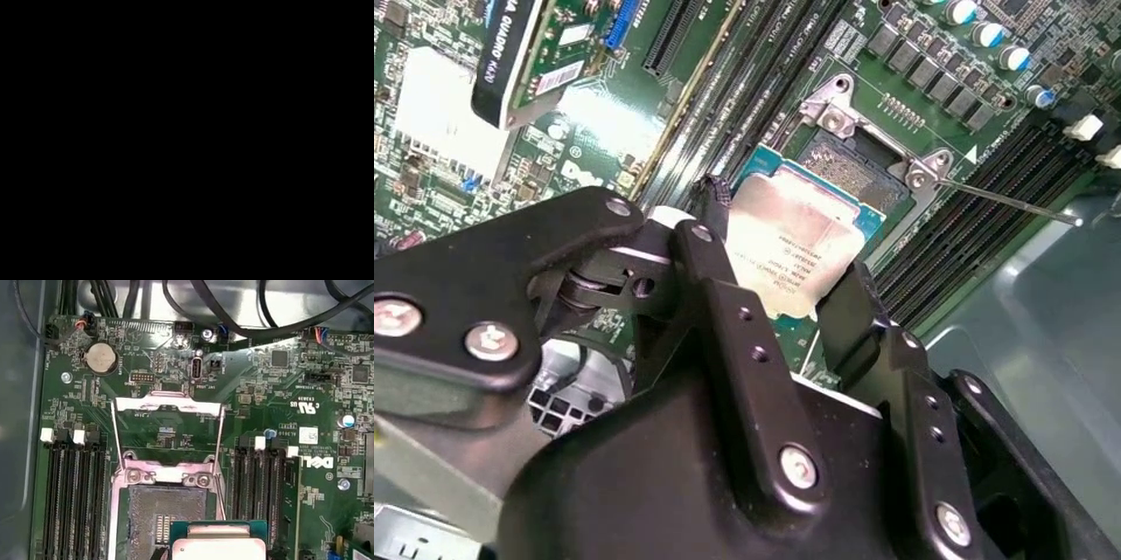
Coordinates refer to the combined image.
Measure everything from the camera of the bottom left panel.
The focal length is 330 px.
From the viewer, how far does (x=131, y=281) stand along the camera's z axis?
9.84 inches

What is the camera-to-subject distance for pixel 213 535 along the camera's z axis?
0.493 feet

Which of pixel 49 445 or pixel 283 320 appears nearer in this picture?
pixel 49 445

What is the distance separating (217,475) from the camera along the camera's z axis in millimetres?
221

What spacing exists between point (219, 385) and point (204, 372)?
0.014 meters

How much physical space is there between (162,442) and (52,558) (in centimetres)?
10.7

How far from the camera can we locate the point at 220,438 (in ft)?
0.740

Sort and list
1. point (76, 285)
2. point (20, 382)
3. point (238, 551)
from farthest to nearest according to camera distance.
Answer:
point (76, 285) → point (20, 382) → point (238, 551)

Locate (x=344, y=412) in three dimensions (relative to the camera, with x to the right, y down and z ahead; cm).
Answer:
(11.1, -0.5, 22.7)

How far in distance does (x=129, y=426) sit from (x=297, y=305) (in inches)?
6.05

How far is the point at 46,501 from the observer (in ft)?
0.726

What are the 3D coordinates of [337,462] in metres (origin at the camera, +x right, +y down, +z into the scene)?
(0.105, 0.030, 0.225)

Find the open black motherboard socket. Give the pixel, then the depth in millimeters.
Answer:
(152,528), 220 millimeters

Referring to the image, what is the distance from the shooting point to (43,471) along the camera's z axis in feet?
0.734

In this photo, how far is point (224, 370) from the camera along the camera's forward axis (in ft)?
0.756

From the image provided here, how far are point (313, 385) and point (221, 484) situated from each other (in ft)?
0.312

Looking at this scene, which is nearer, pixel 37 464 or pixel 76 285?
pixel 37 464

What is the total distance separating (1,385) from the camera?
18.6 cm
